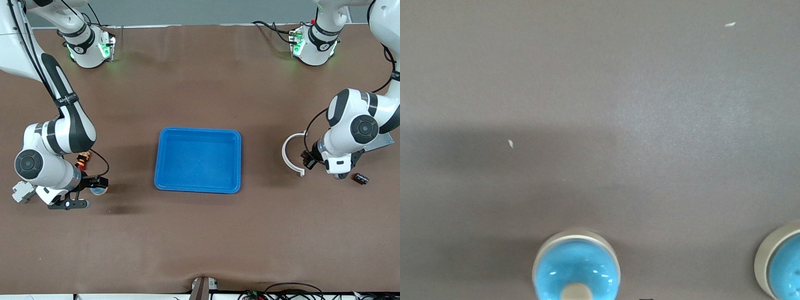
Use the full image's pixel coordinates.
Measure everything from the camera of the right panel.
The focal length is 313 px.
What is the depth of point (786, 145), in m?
0.21
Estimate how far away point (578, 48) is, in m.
0.21
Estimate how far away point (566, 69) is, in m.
0.21
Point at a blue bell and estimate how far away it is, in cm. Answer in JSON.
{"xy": [575, 276], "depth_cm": 20.0}
